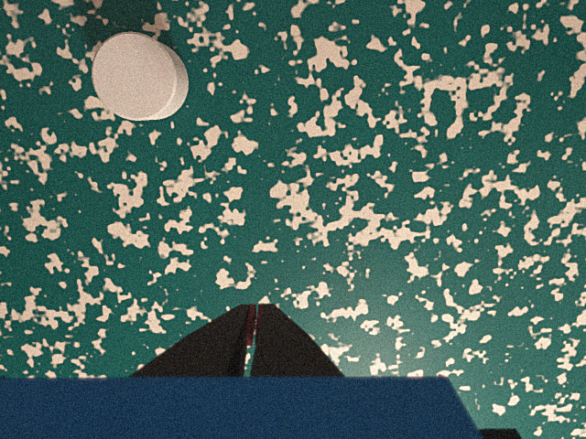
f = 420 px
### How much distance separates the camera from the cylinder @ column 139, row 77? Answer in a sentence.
The cylinder @ column 139, row 77 has a depth from the camera of 18.9cm.

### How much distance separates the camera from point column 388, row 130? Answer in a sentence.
Point column 388, row 130 has a depth from the camera of 22.2cm.

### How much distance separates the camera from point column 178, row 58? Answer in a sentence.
Point column 178, row 58 has a depth from the camera of 20.5cm.

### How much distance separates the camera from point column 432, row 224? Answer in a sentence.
Point column 432, row 224 has a depth from the camera of 23.6cm.

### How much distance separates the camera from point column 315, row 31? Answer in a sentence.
Point column 315, row 31 has a depth from the camera of 21.0cm.

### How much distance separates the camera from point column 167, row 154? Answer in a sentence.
Point column 167, row 154 has a depth from the camera of 22.4cm.

